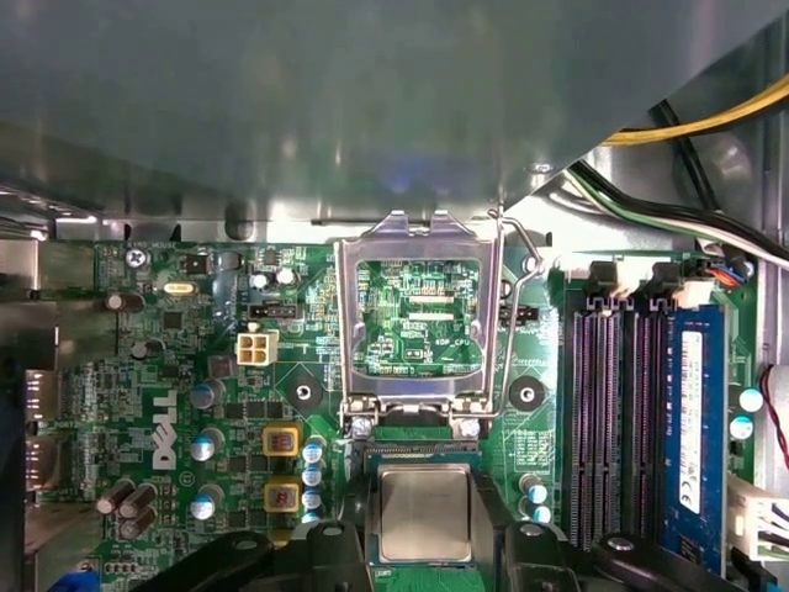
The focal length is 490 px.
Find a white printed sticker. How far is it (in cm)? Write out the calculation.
Location: (690, 426)
Edge pixels: (689, 509), (692, 331)
Apparent size = sqrt((692 - 689)^2 + (509 - 331)^2) = 178 px
Real size: about 5.4 cm
Distance from the camera = focal length * real size / apparent size = 490 * 5.4 / 178 = 14.9 cm
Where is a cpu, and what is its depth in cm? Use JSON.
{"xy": [425, 511], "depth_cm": 15.4}
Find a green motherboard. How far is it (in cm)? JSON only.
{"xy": [149, 371], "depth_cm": 16.3}
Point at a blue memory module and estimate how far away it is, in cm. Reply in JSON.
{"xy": [709, 358], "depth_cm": 14.1}
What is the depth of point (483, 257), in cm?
14.2
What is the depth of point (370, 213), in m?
0.16
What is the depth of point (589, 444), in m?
0.16
